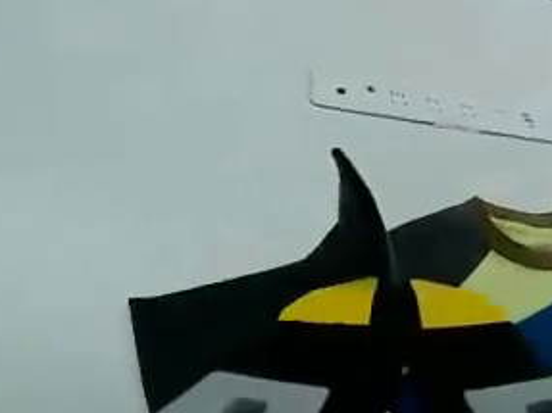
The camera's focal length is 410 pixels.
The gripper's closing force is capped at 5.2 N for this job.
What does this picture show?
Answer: A dark, curved gripper part with yellow patches reaches over a flat, shirt-like item in black, pale yellow and blue on a pale surface, with a white edge marked by small dark spots behind it.
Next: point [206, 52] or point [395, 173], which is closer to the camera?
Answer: point [395, 173]
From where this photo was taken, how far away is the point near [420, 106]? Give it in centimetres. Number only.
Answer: 39.4
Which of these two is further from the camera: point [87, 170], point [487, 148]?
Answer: point [487, 148]
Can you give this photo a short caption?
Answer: Dark gripper over a colourful shirt shape
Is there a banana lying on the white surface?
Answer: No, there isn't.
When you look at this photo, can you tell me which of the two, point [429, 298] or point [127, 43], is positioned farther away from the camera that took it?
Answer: point [127, 43]
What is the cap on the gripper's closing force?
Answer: The closing force is capped at 5.2 N.
